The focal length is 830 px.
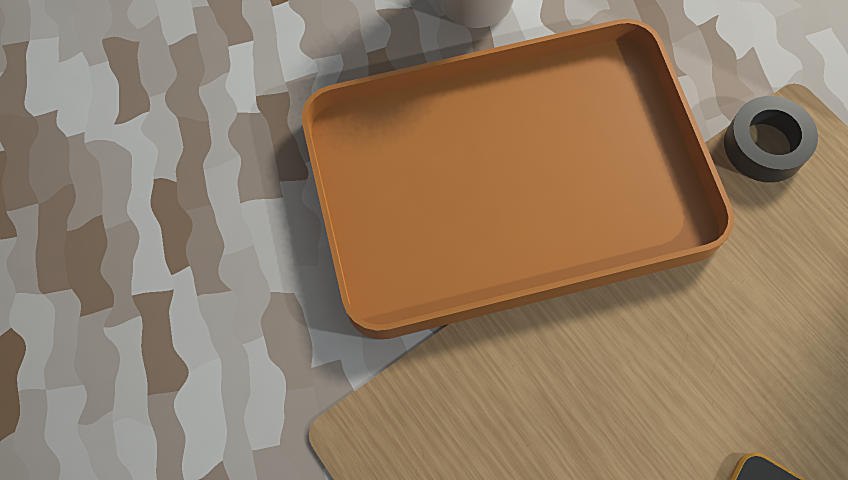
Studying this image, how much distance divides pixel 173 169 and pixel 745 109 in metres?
0.365

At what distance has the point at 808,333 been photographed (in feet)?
1.605

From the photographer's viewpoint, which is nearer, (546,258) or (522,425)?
(522,425)

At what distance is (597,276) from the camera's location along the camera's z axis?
0.482 metres

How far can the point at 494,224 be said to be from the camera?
0.515 metres

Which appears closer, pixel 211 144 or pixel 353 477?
pixel 353 477

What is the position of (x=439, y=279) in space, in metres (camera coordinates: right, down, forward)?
(0.009, 0.024, 0.503)

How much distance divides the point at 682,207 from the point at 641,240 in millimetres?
35

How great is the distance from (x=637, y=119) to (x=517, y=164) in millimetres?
85

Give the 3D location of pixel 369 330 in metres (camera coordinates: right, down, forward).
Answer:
(-0.031, 0.052, 0.477)

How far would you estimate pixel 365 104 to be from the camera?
0.547 meters

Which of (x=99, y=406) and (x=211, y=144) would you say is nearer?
(x=99, y=406)

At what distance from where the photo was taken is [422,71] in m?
0.538

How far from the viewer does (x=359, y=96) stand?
54.7 cm

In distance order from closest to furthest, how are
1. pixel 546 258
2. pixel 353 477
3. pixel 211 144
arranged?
pixel 353 477
pixel 546 258
pixel 211 144

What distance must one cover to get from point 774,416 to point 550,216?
0.563ft

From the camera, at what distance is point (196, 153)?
0.543 meters

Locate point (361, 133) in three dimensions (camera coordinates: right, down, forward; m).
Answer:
(-0.040, -0.069, 0.540)

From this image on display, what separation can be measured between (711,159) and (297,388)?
28.4 cm

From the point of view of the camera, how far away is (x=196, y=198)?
0.531 m

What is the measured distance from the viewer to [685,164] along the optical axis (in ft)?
1.728

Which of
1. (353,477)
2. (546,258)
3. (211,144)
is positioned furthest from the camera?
(211,144)

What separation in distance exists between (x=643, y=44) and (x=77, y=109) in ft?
1.247
